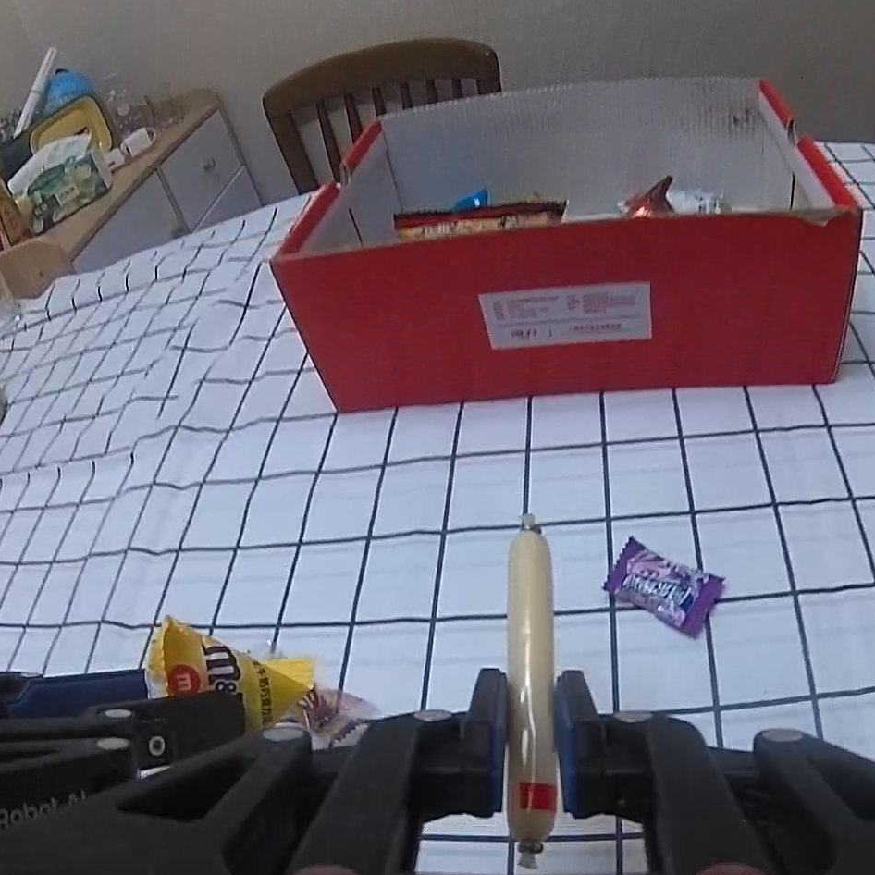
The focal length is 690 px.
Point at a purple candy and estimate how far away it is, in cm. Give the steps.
Position in the image: (677, 594)
Edge pixels: (616, 562), (709, 609)
Span in the image = √((709 − 616)² + (609 − 562)²) = 104 px
Physical span ≈ 4.3 cm
Distance = focal length × physical span ÷ span in the image = 690 × 4.3 ÷ 104 = 28.5 cm
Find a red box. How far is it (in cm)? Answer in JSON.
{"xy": [595, 301], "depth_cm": 30.3}
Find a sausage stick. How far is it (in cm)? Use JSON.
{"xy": [528, 568], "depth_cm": 15.8}
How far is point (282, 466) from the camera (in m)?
0.361
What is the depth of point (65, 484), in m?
0.396
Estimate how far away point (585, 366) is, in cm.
33.9
